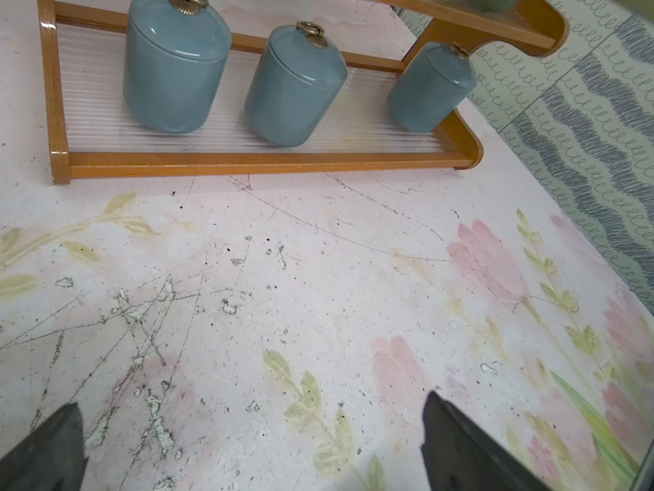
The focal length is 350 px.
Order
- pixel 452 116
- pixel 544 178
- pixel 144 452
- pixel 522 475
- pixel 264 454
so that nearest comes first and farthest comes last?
pixel 522 475 → pixel 144 452 → pixel 264 454 → pixel 452 116 → pixel 544 178

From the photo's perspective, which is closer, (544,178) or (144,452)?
(144,452)

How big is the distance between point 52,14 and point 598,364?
0.611m

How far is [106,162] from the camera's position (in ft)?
0.741

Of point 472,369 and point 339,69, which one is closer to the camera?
point 339,69

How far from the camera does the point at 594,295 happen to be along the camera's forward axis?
1.760ft

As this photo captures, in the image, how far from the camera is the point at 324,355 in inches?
11.10

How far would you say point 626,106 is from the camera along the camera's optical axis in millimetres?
612

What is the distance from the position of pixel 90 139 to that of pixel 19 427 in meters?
0.190

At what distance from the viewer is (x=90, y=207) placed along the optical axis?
0.231 m

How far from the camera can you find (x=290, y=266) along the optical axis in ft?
0.996

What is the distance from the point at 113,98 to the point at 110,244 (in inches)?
5.14

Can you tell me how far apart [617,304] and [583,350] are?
0.454 ft

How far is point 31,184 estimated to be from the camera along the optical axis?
0.214 meters

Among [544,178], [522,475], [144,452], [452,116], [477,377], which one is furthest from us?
[544,178]

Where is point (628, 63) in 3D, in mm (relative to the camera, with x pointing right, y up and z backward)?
(426, 250, -598)

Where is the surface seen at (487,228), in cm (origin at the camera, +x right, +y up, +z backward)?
(19.1, 2.2, -48.8)

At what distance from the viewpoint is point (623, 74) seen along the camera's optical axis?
604 mm

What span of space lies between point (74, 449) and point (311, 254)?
0.247 meters

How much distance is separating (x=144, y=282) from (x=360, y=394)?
178mm

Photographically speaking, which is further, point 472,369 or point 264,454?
point 472,369

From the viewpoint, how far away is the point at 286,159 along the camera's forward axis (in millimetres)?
327

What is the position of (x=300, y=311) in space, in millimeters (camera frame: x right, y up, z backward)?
(-24, -49, -288)
